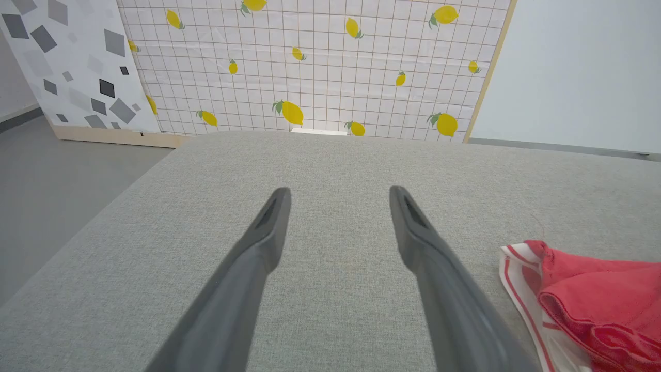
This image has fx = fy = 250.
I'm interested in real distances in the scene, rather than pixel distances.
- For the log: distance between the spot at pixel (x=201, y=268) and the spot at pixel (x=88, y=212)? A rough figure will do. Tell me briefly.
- Best guess: 92 cm.
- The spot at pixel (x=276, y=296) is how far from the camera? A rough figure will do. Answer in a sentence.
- It's about 21 cm away.
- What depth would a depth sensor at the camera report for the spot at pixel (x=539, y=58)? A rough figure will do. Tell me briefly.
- Somewhere near 96 cm.
